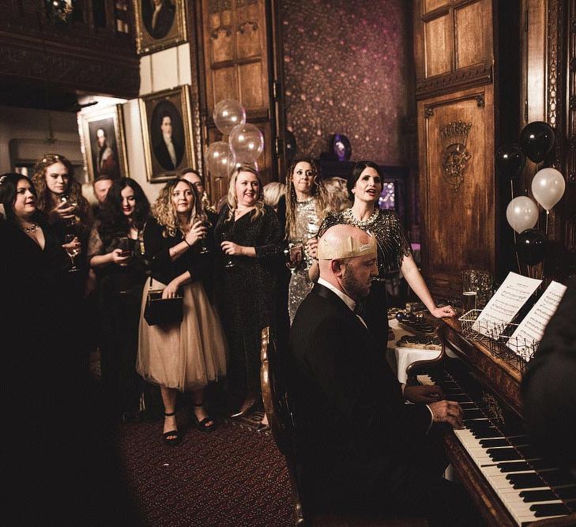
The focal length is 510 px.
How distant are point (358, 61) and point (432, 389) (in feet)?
26.6

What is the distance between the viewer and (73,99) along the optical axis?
7.30m

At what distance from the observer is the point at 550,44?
3.79 m

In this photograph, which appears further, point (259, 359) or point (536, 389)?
point (259, 359)

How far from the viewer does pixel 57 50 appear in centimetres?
620

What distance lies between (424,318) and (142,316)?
6.76ft

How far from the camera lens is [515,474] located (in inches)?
58.3

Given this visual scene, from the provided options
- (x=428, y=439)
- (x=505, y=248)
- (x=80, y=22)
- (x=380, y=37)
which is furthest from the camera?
(x=380, y=37)

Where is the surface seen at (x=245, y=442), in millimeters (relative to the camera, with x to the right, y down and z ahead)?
(-306, 1281, 3648)

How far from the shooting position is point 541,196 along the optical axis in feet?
11.8

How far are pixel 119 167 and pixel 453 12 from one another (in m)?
4.88

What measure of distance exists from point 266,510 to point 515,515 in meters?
1.78

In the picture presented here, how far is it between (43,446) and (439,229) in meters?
4.43

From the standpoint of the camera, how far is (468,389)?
2.14 meters

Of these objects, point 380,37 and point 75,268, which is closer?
point 75,268

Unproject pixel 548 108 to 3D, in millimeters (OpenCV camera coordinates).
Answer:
(1985, -1179, 3873)

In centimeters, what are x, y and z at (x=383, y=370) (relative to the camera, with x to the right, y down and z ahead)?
(34, 39, 182)

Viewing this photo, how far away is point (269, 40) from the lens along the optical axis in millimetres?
5691

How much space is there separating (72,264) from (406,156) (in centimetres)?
788

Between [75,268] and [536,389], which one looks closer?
[536,389]

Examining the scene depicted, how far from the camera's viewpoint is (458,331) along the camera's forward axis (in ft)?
7.07

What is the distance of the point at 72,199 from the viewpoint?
4156 millimetres

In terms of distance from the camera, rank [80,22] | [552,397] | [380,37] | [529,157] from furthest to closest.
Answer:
[380,37] → [80,22] → [529,157] → [552,397]
